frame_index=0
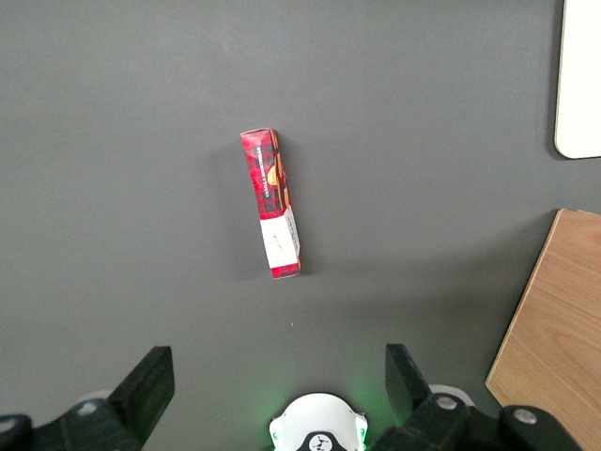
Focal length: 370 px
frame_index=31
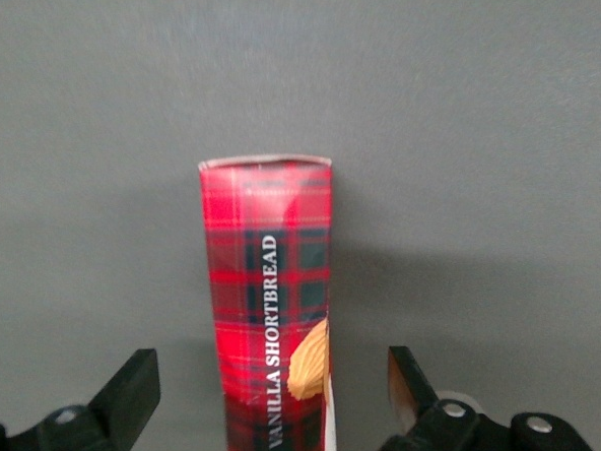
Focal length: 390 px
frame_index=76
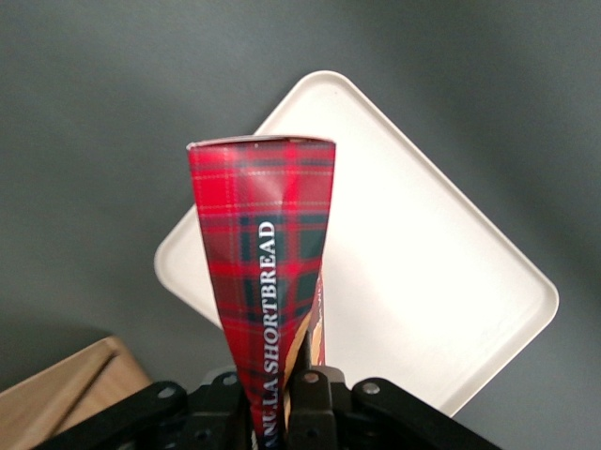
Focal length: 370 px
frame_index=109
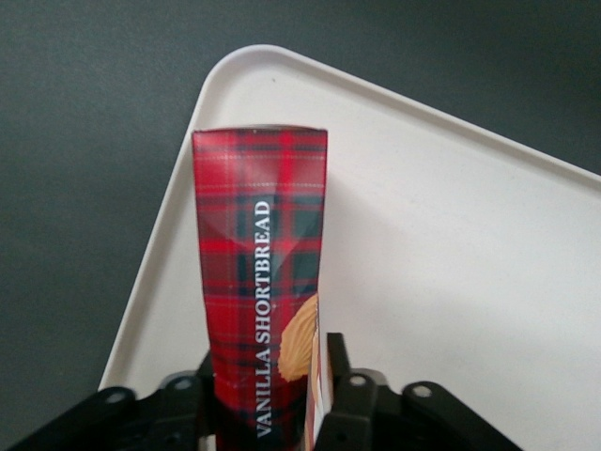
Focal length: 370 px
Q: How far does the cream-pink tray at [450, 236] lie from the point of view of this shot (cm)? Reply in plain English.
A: From where the picture was taken, the cream-pink tray at [450, 236] is about 21.3 centimeters away.
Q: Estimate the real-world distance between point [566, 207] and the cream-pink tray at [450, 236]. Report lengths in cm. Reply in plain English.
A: The cream-pink tray at [450, 236] lies at a distance from point [566, 207] of about 7.1 centimeters.
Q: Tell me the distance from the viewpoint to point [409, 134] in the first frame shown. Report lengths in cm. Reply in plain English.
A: Point [409, 134] in the first frame shown has a depth from the camera of 58.7 centimeters.
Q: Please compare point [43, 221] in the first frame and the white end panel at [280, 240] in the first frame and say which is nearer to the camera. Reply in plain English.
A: Weighing point [43, 221] in the first frame against the white end panel at [280, 240] in the first frame for camera distance, the nearer is the white end panel at [280, 240] in the first frame.
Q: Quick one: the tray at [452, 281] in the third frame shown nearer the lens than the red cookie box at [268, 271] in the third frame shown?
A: Nope
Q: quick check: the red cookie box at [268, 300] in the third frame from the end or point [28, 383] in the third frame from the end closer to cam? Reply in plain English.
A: For the red cookie box at [268, 300] in the third frame from the end versus point [28, 383] in the third frame from the end, closer to the camera is the red cookie box at [268, 300] in the third frame from the end.
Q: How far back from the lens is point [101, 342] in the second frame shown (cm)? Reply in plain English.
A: Point [101, 342] in the second frame shown sits 23.3 centimeters from the camera.
